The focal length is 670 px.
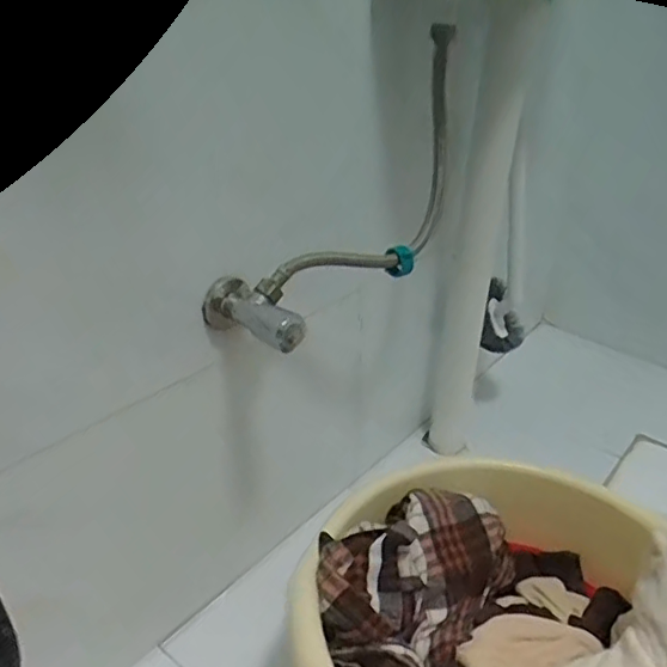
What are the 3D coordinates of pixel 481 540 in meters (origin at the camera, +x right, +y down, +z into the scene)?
(0.127, 0.179, 0.577)

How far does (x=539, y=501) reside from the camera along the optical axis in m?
0.644

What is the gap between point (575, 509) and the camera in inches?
24.69

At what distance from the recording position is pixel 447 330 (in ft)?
2.960

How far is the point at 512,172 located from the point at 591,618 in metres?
0.498

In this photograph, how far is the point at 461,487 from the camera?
0.667m

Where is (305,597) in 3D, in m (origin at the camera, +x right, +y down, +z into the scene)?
(-0.022, 0.203, 0.515)

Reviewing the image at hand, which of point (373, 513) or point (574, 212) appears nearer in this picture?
point (373, 513)

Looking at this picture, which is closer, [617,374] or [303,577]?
[303,577]

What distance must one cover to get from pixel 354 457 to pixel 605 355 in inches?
23.88

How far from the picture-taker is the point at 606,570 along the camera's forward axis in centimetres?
63.0

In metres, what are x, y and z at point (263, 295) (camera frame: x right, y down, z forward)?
(-0.059, -0.032, 0.568)

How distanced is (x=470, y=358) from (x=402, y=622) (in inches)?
18.41

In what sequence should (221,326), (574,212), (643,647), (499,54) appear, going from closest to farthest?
1. (643,647)
2. (221,326)
3. (499,54)
4. (574,212)

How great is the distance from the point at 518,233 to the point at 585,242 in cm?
32.0

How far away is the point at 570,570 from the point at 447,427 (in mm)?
328

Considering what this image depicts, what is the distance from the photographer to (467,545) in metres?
0.567

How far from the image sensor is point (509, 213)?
0.866 m

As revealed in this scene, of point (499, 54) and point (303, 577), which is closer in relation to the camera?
point (303, 577)

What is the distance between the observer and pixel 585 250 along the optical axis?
1.197 metres

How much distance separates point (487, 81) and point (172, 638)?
0.671 metres

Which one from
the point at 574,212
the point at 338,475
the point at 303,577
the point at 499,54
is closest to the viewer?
the point at 303,577

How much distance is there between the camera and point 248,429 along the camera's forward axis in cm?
67.8
